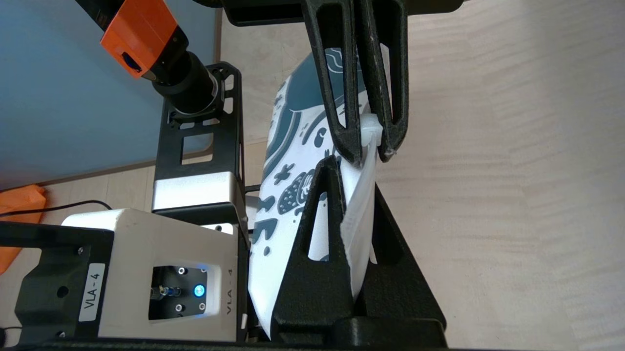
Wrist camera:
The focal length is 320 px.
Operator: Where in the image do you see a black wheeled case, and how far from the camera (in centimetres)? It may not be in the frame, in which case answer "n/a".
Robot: n/a
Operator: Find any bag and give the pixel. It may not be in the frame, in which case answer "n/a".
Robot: (x=288, y=195)
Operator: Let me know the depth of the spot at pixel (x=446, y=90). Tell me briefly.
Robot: Depth: 30.2 cm.
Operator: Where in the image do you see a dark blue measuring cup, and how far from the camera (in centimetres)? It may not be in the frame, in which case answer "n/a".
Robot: n/a
